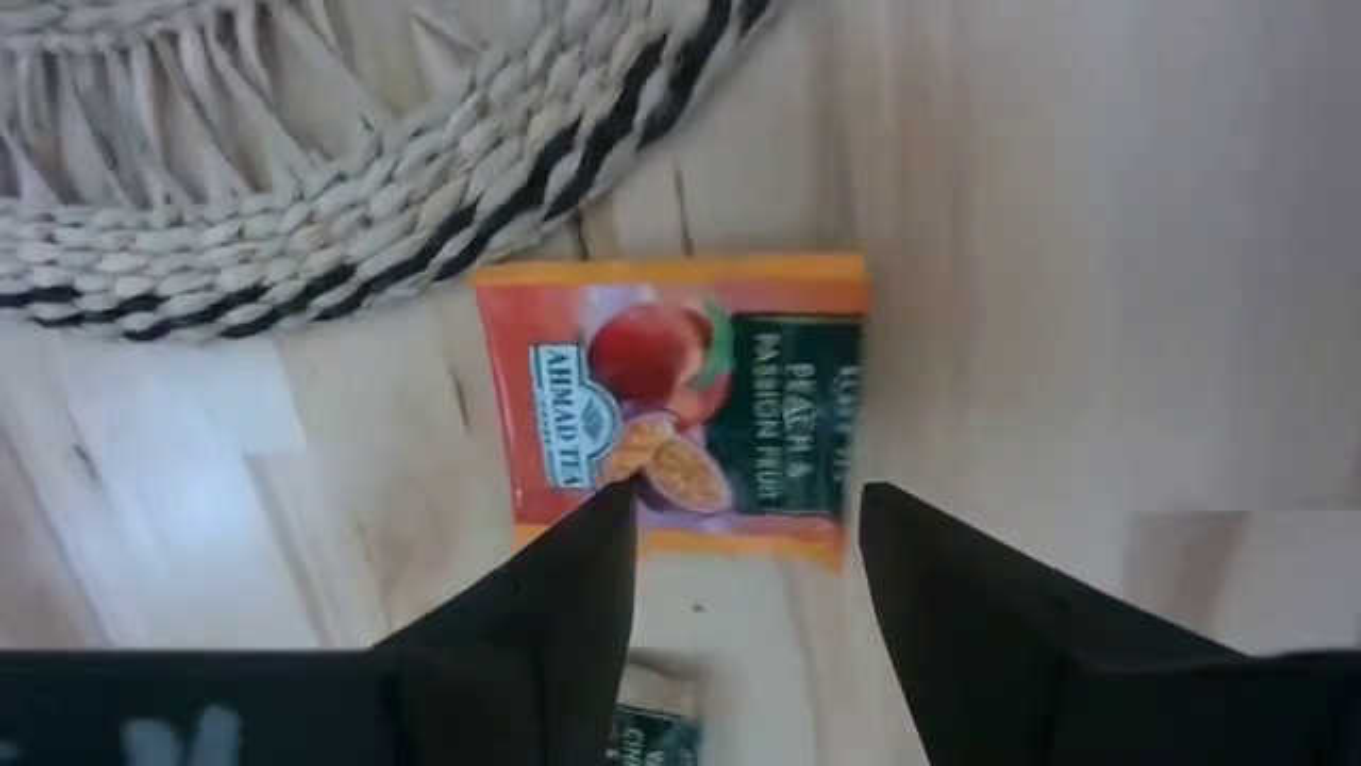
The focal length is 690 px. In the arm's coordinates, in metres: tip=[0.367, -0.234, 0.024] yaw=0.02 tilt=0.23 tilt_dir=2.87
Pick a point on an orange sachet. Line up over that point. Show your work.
Orange sachet: at (681, 405)
Spot straight below the gripper: (761, 460)
Error right in the picture ≈ -0.015 m
Error up in the picture ≈ 0.009 m
Picture right, in the arm's axes = (cos(yaw), sin(yaw)) = (cos(0.02), sin(0.02)) = (1.000, 0.020)
Picture up, in the arm's axes = (-sin(yaw), cos(yaw)) = (-0.020, 1.000)
Move = error right · picture right + error up · picture up = -0.015 · (1.000, 0.020) + 0.009 · (-0.020, 1.000) = (-0.015, 0.009) m
Target = tip + move = (0.367, -0.234) + (-0.015, 0.009) = (0.352, -0.225) m
Distance to move = √((-0.015)² + 0.009²) = 0.017 m
Lined up to begin with (within 0.02 m)? 0.017 < 0.02, so yes
